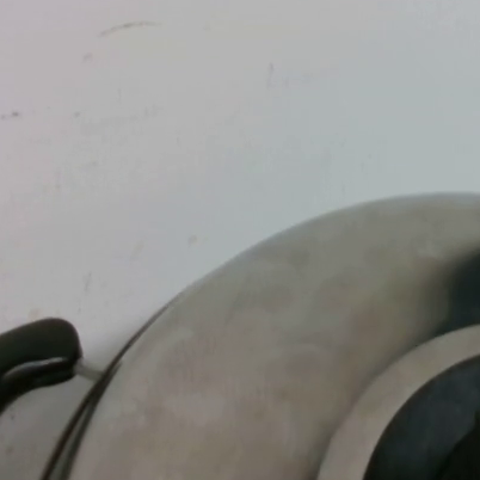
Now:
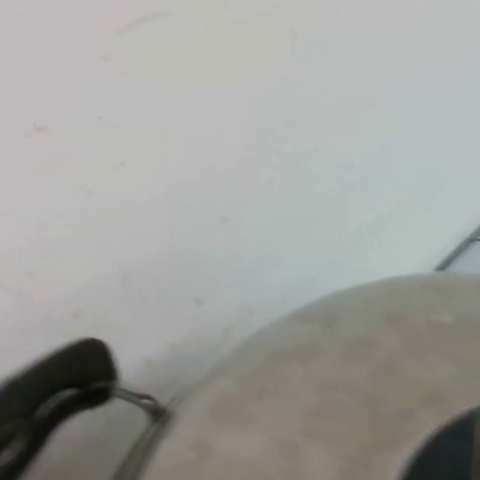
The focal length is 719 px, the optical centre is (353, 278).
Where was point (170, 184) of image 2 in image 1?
[144, 193]
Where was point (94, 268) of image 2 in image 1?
[61, 267]
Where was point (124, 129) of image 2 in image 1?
[102, 129]
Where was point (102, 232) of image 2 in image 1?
[72, 231]
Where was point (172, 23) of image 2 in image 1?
[156, 34]
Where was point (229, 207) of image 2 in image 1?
[202, 227]
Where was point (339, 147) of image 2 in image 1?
[313, 185]
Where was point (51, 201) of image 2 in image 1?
[24, 189]
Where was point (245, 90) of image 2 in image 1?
[223, 111]
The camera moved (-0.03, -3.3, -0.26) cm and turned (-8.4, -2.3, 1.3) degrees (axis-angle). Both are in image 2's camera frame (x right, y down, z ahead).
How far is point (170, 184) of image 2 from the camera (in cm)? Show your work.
Match in image 1: (144, 193)
Lens distortion: small
Corrected for the turn = (144, 193) rotated by (8.4, 2.3, -1.3) degrees = (167, 90)
Shift in y = 90 - 184 = -94 px
Pixels from centre = 90 - 278 = -188 px
Depth = (focal length · move down - pixels from centre · move ahead) / shift = (719 · (-3.3) - (-188) · (-0.26)) / (-94) = (-2372.7 - 48.88) / (-94) = -2421.58 / (-94) = 25.8 cm
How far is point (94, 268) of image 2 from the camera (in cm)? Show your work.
Match in image 1: (61, 267)
Lens distortion: small
Corrected for the turn = (61, 267) rotated by (8.4, 2.3, -1.3) degrees = (89, 168)
Shift in y = 168 - 268 = -100 px
Pixels from centre = 168 - 278 = -110 px
Depth = (focal length · move down - pixels from centre · move ahead) / shift = (719 · (-3.3) - (-110) · (-0.26)) / (-100) = (-2372.7 - 28.6) / (-100) = -2401.3 / (-100) = 24.0 cm
